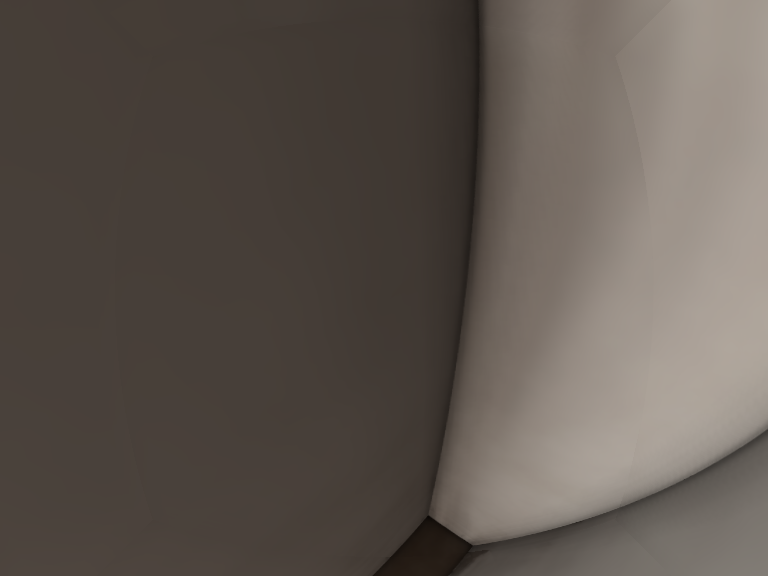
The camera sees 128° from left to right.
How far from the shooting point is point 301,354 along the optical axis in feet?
0.343

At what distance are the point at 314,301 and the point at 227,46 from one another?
71 mm

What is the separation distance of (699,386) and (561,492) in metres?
0.224

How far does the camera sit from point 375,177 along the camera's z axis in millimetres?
96

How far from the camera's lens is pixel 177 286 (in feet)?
0.204

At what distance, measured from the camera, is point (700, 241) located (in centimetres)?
8.6

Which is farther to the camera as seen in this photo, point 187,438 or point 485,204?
point 485,204

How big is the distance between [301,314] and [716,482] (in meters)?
0.238

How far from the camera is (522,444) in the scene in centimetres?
26.4

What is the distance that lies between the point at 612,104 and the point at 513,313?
0.123 meters

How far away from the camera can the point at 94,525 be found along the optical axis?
0.188 ft

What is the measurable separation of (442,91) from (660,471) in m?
0.263

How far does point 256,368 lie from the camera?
3.59 inches

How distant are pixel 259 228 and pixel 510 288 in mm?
138

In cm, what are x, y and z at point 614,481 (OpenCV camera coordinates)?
(18.5, 15.5, 20.0)

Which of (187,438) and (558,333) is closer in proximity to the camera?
(187,438)

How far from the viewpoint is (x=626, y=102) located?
3.19 inches

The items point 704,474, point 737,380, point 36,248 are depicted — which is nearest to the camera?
point 36,248

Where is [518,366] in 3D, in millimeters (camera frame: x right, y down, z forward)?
(87, 51, 206)

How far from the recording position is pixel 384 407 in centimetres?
18.0

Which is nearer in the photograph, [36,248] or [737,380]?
[36,248]

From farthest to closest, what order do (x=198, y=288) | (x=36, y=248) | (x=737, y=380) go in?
(x=737, y=380) > (x=198, y=288) > (x=36, y=248)

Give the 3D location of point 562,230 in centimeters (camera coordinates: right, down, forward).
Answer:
(7.6, -2.4, 13.0)
